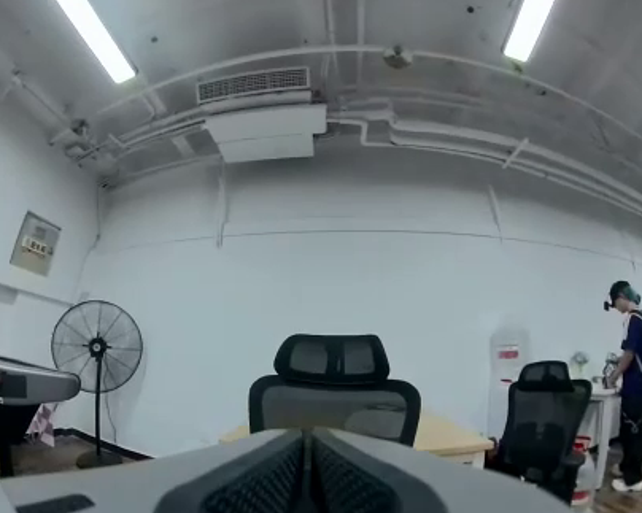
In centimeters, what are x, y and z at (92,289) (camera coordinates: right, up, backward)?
(-244.6, -23.5, -194.2)

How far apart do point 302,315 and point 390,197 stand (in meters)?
1.254

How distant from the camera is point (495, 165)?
2.196 meters

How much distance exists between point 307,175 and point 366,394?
6.676 feet

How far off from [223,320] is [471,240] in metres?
2.124

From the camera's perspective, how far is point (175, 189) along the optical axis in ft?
7.757

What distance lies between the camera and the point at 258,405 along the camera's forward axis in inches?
24.50

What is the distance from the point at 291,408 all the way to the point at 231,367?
1186mm

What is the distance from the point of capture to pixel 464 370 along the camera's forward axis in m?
1.441

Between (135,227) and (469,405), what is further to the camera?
(135,227)

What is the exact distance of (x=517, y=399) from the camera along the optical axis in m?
0.984

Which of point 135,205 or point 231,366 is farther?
point 135,205

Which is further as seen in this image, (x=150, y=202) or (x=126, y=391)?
(x=150, y=202)

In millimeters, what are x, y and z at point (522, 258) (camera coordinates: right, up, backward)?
(1727, 63, -1777)

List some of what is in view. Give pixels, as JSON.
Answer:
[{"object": "chair", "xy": [336, 391]}]

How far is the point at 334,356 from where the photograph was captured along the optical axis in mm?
679

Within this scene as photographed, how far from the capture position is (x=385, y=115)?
182.6 cm

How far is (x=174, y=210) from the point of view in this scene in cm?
224.9
